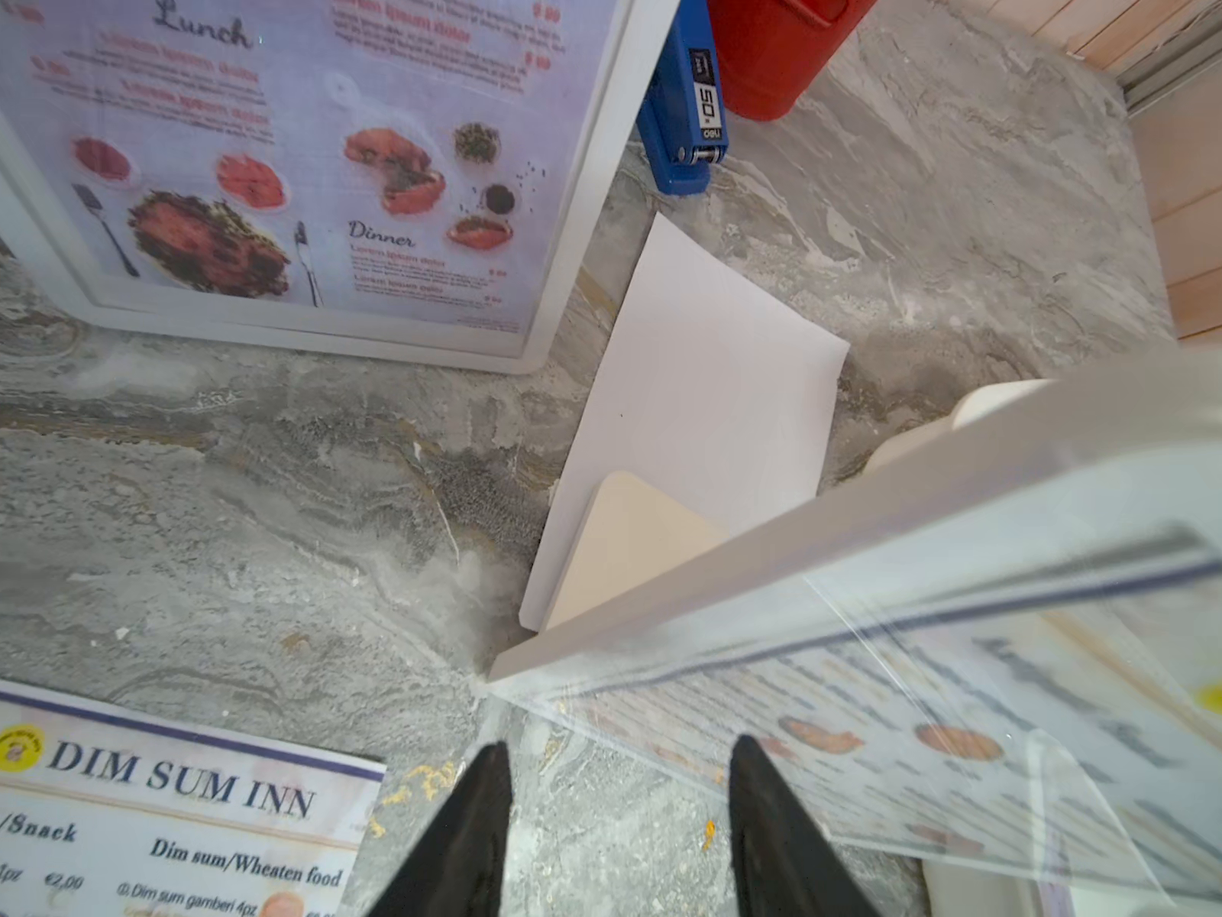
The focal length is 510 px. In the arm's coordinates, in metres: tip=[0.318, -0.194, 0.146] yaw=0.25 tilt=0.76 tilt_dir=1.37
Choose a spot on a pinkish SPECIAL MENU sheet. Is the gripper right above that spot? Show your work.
Pinkish SPECIAL MENU sheet: pixel (318, 154)
Spot straight below the gripper: (523, 681)
Offset right in the image ≈ -0.067 m
Offset up in the image ≈ 0.136 m
Image right, in the arm's axes = (cos(yaw), sin(yaw)) = (cos(0.25), sin(0.25)) = (0.969, 0.247)
Image up, in the arm's axes = (-sin(yaw), cos(yaw)) = (-0.247, 0.969)
Move = offset right × image right + offset up × image up = -0.067 × (0.969, 0.247) + 0.136 × (-0.247, 0.969) = (-0.099, 0.115) m
New position = tip + move = (0.318, -0.194) + (-0.099, 0.115) = (0.219, -0.079) m
Distance to move = √((-0.099)² + 0.115²) = 0.152 m
Lined up (within 0.02 m)? 0.152 ≥ 0.02, so no
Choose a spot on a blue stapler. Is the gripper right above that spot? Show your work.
Blue stapler: pixel (680, 119)
Spot straight below the gripper: (523, 681)
Offset right in the image ≈ 0.073 m
Offset up in the image ≈ 0.241 m
Image right, in the arm's axes = (cos(yaw), sin(yaw)) = (cos(0.25), sin(0.25)) = (0.969, 0.247)
Image up, in the arm's axes = (-sin(yaw), cos(yaw)) = (-0.247, 0.969)
Move = offset right × image right + offset up × image up = 0.073 × (0.969, 0.247) + 0.241 × (-0.247, 0.969) = (0.011, 0.252) m
New position = tip + move = (0.318, -0.194) + (0.011, 0.252) = (0.329, 0.058) m
Distance to move = √(0.011² + 0.252²) = 0.252 m
Lined up (within 0.02 m)? 0.252 ≥ 0.02, so no
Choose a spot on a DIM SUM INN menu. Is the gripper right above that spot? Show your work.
DIM SUM INN menu: pixel (79, 807)
Spot straight below the gripper: (523, 681)
Offset right in the image ≈ -0.129 m
Offset up in the image ≈ -0.033 m
Image right, in the arm's axes = (cos(yaw), sin(yaw)) = (cos(0.25), sin(0.25)) = (0.969, 0.247)
Image up, in the arm's axes = (-sin(yaw), cos(yaw)) = (-0.247, 0.969)
Move = offset right × image right + offset up × image up = -0.129 × (0.969, 0.247) + (-0.033) × (-0.247, 0.969) = (-0.117, -0.064) m
New position = tip + move = (0.318, -0.194) + (-0.117, -0.064) = (0.201, -0.258) m
Distance to move = √((-0.117)² + (-0.064)²) = 0.133 m
Lined up (within 0.02 m)? 0.133 ≥ 0.02, so no
